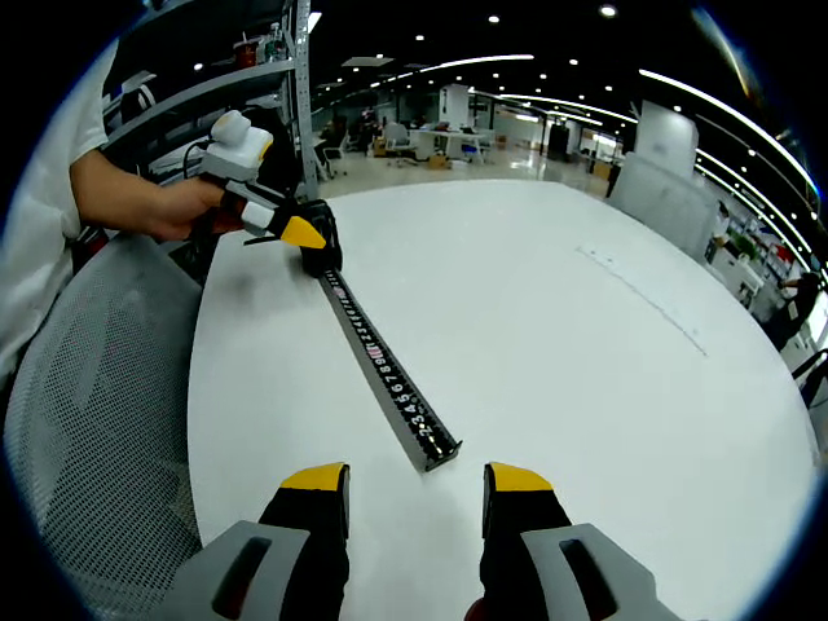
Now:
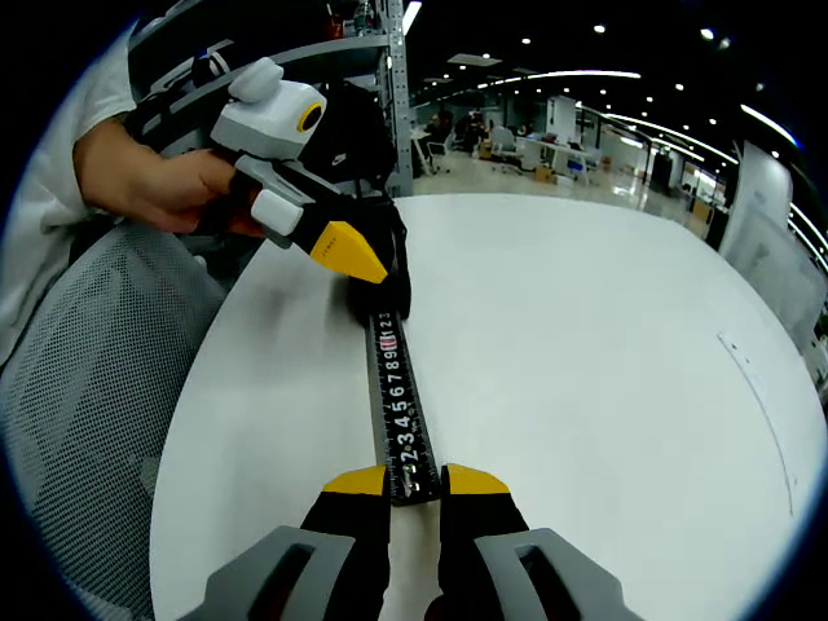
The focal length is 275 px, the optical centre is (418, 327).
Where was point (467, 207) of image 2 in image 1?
[369, 198]
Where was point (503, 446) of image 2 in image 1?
[417, 311]
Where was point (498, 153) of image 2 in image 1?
[392, 148]
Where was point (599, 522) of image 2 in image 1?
[492, 337]
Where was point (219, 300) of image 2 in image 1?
[196, 288]
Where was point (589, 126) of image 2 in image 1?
[482, 109]
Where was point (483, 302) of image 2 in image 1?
[389, 251]
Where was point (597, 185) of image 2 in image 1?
[492, 164]
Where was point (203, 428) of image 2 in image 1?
[218, 361]
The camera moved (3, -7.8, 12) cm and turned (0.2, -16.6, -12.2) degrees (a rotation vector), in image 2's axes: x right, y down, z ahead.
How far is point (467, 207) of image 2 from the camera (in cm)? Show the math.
Match in image 1: (369, 198)
Lens distortion: too large to triangulate
Estimated depth ≈ 46.6 cm
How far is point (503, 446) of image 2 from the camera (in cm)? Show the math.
Match in image 1: (417, 311)
Lens distortion: too large to triangulate
Estimated depth ≈ 14.7 cm
